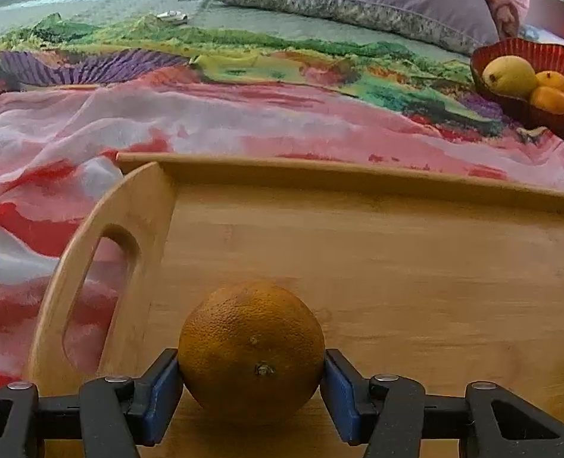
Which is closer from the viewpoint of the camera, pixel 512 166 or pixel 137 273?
pixel 137 273

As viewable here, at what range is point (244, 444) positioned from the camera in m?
0.15

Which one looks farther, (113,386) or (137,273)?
(137,273)

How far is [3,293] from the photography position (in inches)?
7.23

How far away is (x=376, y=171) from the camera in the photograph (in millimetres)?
286

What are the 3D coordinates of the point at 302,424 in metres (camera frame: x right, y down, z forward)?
(0.009, 0.075, 0.161)

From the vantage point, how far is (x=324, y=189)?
0.29 meters

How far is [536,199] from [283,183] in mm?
196

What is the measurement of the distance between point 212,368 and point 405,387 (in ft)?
0.19

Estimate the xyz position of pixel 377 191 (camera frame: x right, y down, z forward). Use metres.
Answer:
(0.064, -0.025, 0.292)

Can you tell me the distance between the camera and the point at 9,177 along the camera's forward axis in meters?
0.26

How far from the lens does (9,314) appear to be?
0.18m

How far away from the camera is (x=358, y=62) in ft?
1.66

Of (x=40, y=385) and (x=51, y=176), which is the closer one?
(x=40, y=385)

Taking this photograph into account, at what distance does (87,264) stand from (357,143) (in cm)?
25.5

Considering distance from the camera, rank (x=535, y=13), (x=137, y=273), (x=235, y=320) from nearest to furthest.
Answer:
(x=235, y=320) → (x=137, y=273) → (x=535, y=13)

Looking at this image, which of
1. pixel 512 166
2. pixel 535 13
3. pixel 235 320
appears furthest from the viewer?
pixel 535 13

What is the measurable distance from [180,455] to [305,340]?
0.220ft

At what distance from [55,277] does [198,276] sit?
75 millimetres

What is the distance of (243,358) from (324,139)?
27.2cm

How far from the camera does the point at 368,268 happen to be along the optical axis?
23.5 cm

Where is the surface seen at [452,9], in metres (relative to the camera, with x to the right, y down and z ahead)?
(0.346, -0.440, 0.766)

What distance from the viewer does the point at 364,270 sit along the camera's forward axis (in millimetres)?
235
